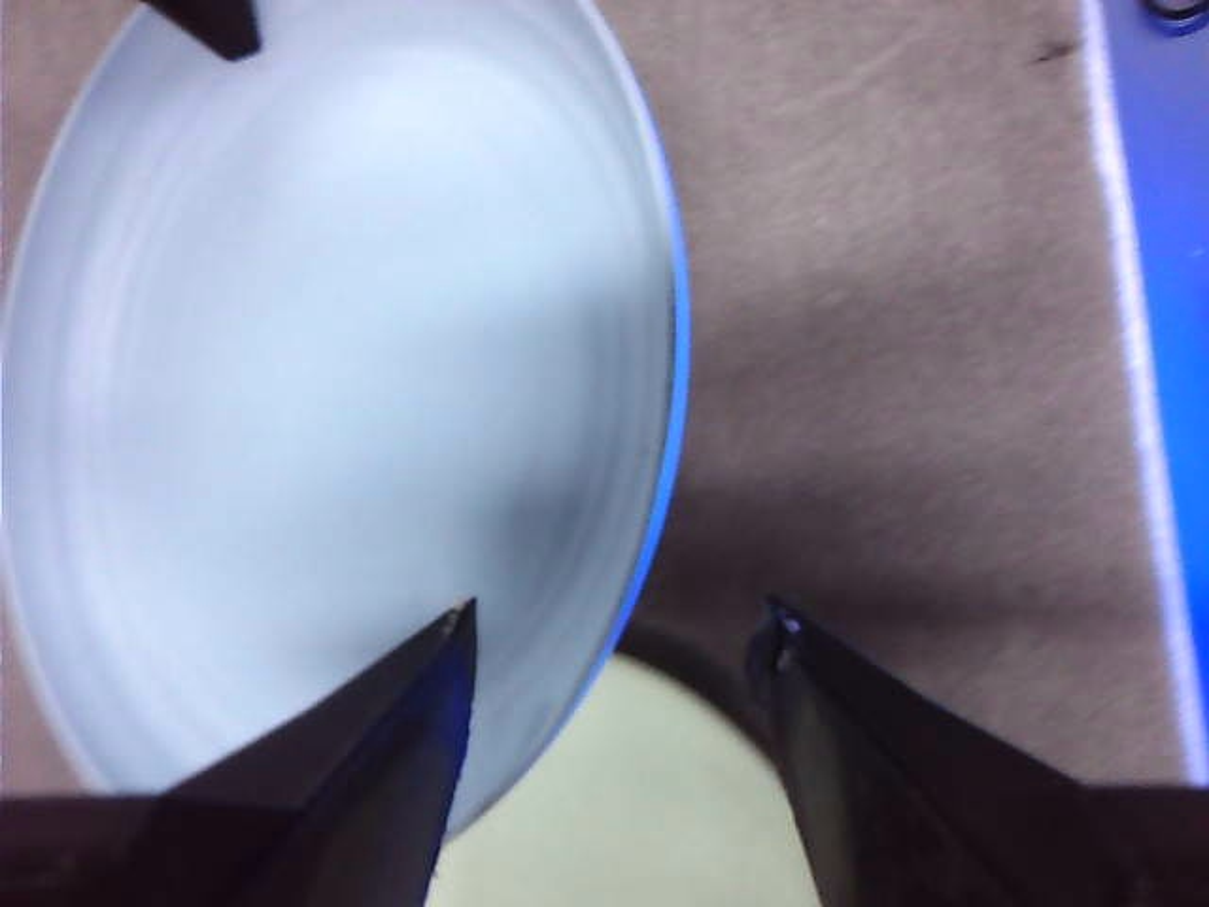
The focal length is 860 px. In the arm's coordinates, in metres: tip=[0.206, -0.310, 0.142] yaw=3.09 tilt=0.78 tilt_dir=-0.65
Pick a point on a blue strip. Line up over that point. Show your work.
Blue strip: at (1162, 341)
Spot straight below the gripper: (928, 571)
Error right in the image ~ 0.055 m
Error up in the image ~ 0.058 m
Image right, in the arm's axes = (cos(yaw), sin(yaw)) = (cos(3.09), sin(3.09)) = (-0.999, 0.052)
Image up, in the arm's axes = (-sin(yaw), cos(yaw)) = (-0.052, -0.999)
Move = error right * image right + error up * image up = 0.055 * (-0.999, 0.052) + 0.058 * (-0.052, -0.999) = (-0.058, -0.055) m
Target = tip + move = (0.206, -0.310) + (-0.058, -0.055) = (0.148, -0.365) m
Length of the move = sqrt((-0.058)**2 + (-0.055)**2) = 0.080 m
Lined up before the move (within 0.02 m)? 0.080 >= 0.02, so no
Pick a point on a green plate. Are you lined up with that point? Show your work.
Green plate: at (643, 804)
Spot straight below the gripper: (928, 571)
Error right in the image ~ -0.097 m
Error up in the image ~ -0.082 m
Image right, in the arm's axes = (cos(yaw), sin(yaw)) = (cos(3.09), sin(3.09)) = (-0.999, 0.052)
Image up, in the arm's axes = (-sin(yaw), cos(yaw)) = (-0.052, -0.999)
Move = error right * image right + error up * image up = -0.097 * (-0.999, 0.052) + (-0.082) * (-0.052, -0.999) = (0.101, 0.077) m
Target = tip + move = (0.206, -0.310) + (0.101, 0.077) = (0.307, -0.233) m
Length of the move = sqrt(0.101**2 + 0.077**2) = 0.127 m
Lined up (within 0.02 m)? 0.127 >= 0.02, so no
